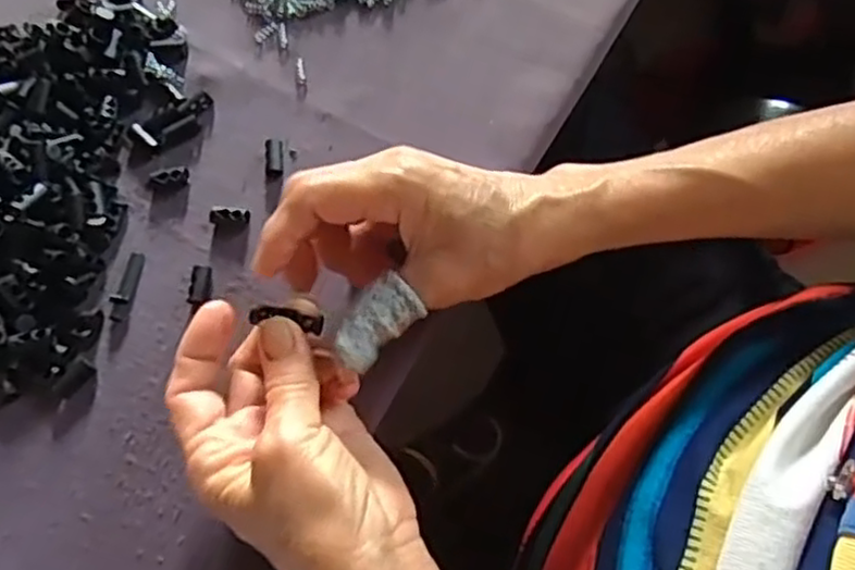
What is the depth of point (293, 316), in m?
0.303
